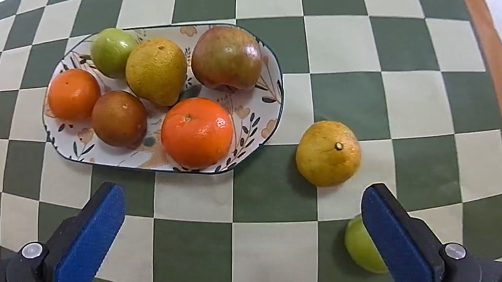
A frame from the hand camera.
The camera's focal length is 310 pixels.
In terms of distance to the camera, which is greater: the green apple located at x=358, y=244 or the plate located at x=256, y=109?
The plate
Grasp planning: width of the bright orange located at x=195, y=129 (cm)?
6.0 cm
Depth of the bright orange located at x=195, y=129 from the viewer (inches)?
9.7 in
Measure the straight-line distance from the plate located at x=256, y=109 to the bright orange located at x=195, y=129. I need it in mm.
73 mm
